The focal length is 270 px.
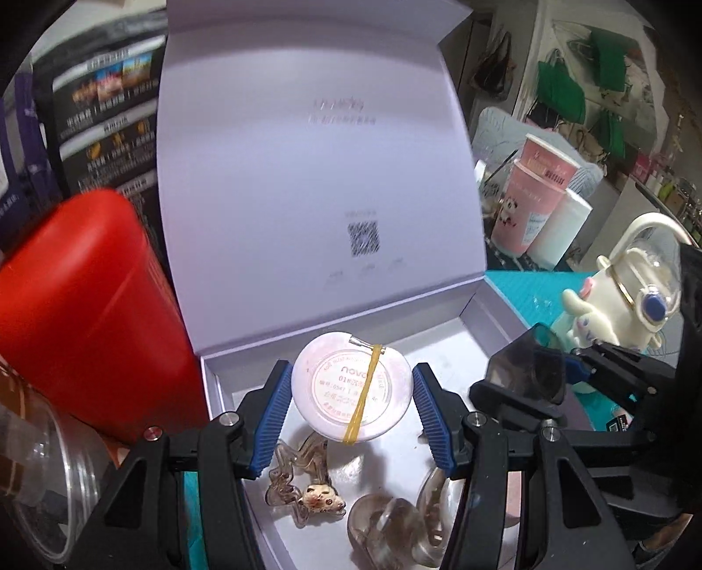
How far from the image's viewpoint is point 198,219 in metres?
0.12

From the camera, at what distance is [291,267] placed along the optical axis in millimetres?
143

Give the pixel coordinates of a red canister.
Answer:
(79, 307)

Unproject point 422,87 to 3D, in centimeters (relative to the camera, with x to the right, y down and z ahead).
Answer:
(5.6, -16.0, 15.4)

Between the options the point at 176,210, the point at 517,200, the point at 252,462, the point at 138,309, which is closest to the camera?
the point at 252,462

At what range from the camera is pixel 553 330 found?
219 millimetres

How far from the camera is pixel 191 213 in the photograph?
0.383 feet

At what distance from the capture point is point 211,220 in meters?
0.12

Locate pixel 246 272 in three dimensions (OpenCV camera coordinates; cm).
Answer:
(-5.4, -1.3, 13.4)

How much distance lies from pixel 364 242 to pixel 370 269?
0.02 meters

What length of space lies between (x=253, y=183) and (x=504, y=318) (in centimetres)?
20.5

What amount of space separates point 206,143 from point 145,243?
6.3 centimetres

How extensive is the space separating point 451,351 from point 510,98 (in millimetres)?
2024

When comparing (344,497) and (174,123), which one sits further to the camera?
(344,497)

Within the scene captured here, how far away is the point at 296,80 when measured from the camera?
12.2 cm

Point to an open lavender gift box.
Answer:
[492, 307]

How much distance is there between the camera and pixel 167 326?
10.8 cm

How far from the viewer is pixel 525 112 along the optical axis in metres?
1.16

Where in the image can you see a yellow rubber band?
[364, 395]

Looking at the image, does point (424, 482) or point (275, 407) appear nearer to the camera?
point (275, 407)
